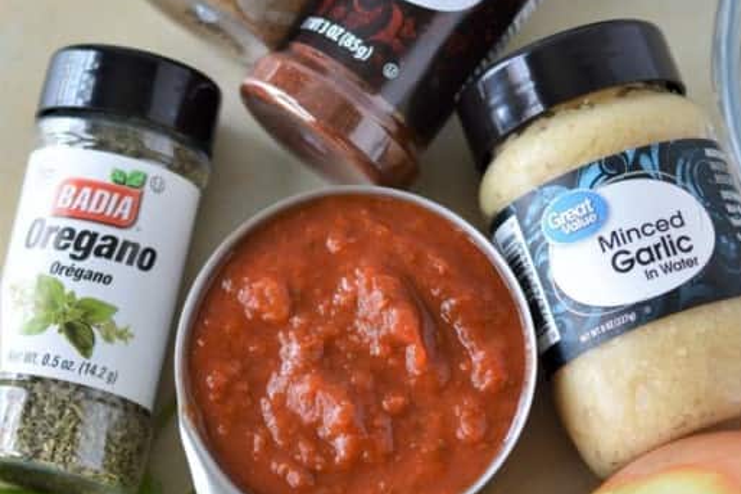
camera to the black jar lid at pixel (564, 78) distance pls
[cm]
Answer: approx. 53.8 centimeters
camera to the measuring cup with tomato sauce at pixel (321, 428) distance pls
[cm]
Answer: approx. 53.5 centimeters
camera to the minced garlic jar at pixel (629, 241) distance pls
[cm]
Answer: approx. 53.6 centimeters
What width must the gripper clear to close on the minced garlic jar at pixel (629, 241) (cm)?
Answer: approx. 5.8 centimeters
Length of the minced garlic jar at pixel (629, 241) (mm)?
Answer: approx. 106 millimeters
